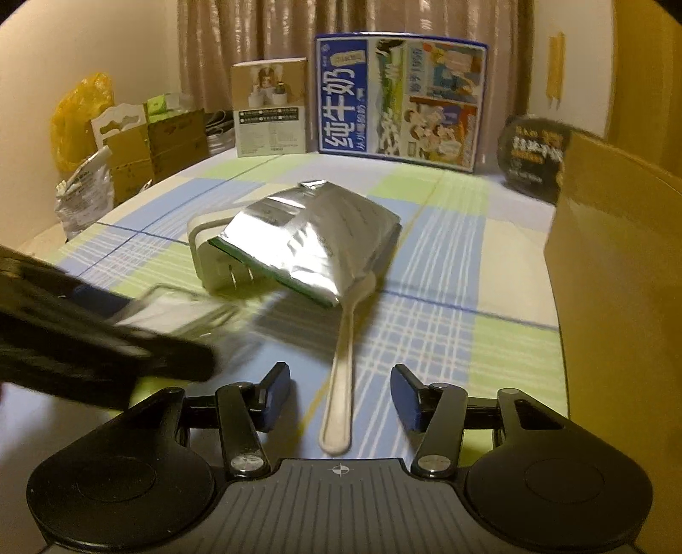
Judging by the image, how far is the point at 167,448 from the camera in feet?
0.185

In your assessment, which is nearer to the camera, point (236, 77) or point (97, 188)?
point (236, 77)

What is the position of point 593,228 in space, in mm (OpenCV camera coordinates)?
(159, -42, 151)

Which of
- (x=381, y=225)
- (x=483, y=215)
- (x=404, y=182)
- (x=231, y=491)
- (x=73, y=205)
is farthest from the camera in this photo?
(x=73, y=205)

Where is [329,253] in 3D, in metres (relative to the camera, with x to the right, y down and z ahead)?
(-0.006, -0.022, 0.171)

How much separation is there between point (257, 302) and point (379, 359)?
94mm

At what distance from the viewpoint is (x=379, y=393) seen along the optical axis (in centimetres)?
16.0

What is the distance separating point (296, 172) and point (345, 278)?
336mm

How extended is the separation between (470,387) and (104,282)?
0.306m

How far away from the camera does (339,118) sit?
0.476 meters

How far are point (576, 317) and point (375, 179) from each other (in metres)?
0.328

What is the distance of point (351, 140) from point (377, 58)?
0.152 meters

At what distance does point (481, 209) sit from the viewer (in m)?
0.350

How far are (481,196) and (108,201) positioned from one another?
1111 millimetres

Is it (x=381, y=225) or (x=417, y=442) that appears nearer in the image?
(x=417, y=442)

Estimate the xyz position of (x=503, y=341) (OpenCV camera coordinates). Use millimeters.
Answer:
(105, 30, 185)

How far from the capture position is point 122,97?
114.9cm

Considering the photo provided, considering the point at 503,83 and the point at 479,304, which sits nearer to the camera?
the point at 479,304

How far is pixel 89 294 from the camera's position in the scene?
13.7 cm

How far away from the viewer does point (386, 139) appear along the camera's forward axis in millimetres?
473

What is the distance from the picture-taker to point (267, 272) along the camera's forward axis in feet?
0.533

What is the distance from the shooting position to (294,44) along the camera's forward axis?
1.124m

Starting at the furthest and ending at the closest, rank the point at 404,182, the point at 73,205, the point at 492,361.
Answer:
the point at 73,205 → the point at 404,182 → the point at 492,361
